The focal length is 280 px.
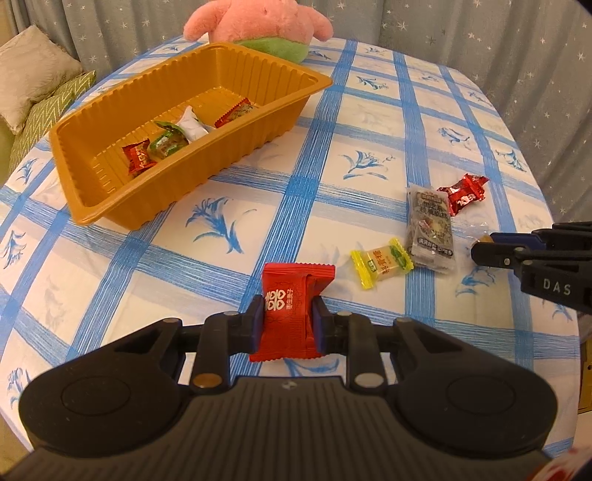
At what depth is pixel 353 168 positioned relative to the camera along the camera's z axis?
274mm

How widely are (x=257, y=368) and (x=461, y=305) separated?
0.548ft

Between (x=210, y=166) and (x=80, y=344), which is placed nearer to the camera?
(x=80, y=344)

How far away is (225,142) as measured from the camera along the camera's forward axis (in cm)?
22.3

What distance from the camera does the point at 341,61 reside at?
1.493 feet

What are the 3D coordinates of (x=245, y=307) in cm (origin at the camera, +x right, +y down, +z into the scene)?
(-3.1, 5.2, 18.8)

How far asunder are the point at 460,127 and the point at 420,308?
0.314 meters

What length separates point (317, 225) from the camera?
9.12 inches

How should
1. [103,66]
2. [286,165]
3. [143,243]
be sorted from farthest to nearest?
[103,66]
[286,165]
[143,243]

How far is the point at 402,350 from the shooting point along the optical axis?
0.254 ft

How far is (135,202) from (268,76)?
0.223 meters

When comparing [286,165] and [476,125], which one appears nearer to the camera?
[286,165]

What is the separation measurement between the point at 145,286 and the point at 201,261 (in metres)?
0.051

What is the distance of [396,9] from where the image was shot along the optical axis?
1.646 ft

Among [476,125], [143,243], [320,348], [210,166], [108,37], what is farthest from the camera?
[108,37]

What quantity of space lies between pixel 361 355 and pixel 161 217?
21.6cm

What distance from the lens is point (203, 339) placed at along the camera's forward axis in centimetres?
7.9

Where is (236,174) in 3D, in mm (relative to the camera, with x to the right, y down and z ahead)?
(-51, -58, 264)

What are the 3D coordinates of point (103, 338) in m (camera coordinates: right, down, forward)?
(-0.142, 0.080, 0.165)

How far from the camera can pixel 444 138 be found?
318 mm

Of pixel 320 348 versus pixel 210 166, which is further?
pixel 210 166

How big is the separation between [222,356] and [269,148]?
0.251 meters

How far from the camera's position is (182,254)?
21.1 cm
